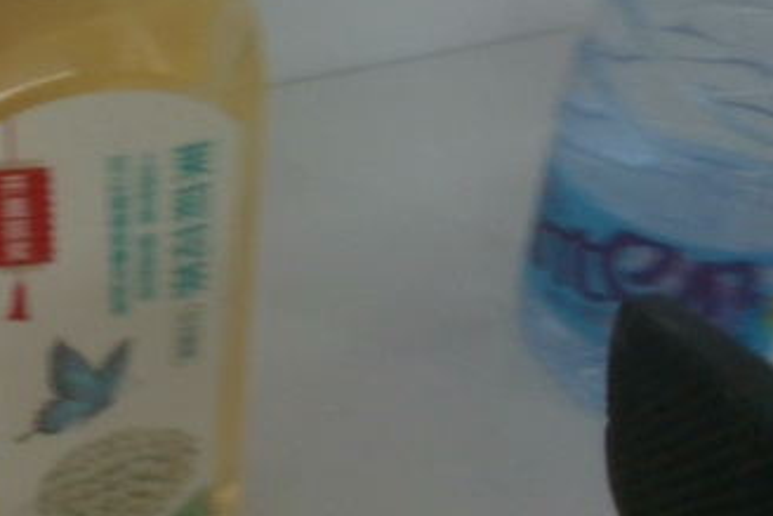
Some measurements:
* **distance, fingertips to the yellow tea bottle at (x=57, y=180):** 0.06 m
